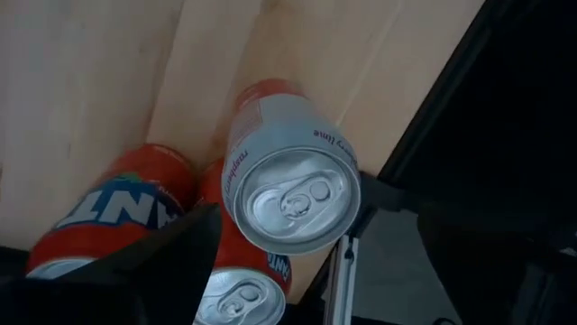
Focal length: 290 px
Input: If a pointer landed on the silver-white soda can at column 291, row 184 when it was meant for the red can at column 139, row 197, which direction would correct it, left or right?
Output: left
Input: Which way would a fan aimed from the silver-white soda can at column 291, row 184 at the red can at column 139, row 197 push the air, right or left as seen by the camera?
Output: left
